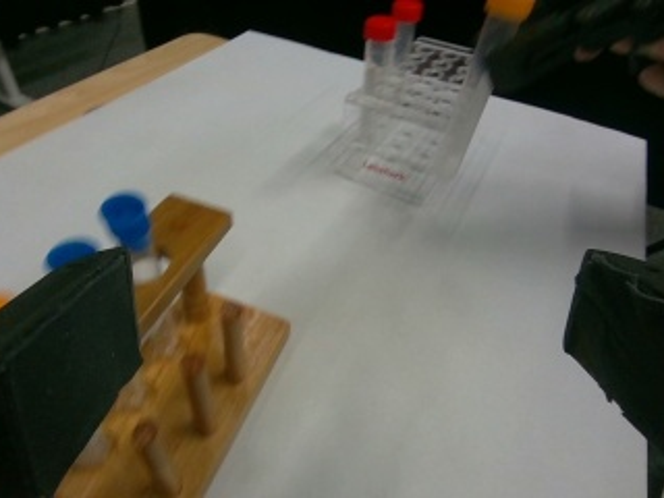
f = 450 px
Which of point column 189, row 376 and point column 494, row 61 is the camera farther from?
=> point column 494, row 61
Between point column 142, row 428 and point column 496, row 478, which is further from where the shot was taken?
=> point column 496, row 478
From this vantage point, how far off is point column 449, row 403 in inches?
=> ~9.8 inches
the depth at point column 409, row 77 in inches?
=> ~15.2 inches
Let me know the depth of point column 79, row 129. Use inches.
=> ~16.0 inches
